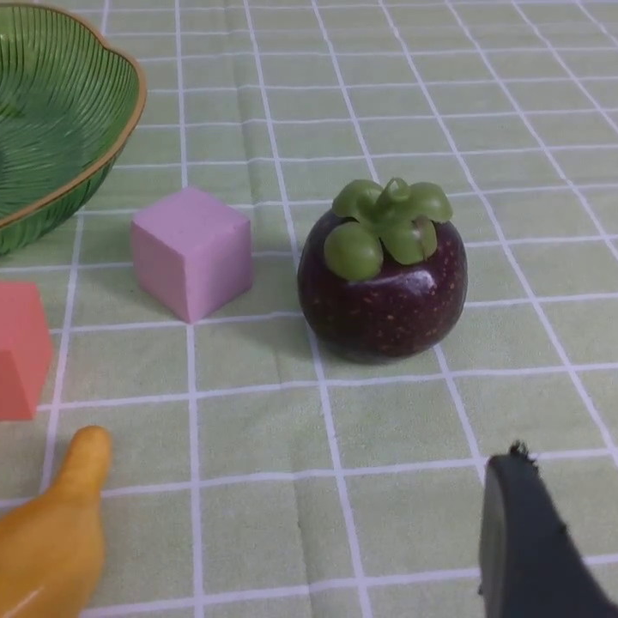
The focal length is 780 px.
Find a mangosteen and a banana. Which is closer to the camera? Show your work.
Mangosteen: pixel (382, 271), depth ≈ 26.4 cm
Banana: pixel (23, 573), depth ≈ 19.2 cm
Compare the depths: 19.2 < 26.4
Closer: banana
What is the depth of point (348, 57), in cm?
48.6
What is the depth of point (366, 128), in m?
0.424
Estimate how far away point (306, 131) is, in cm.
42.1
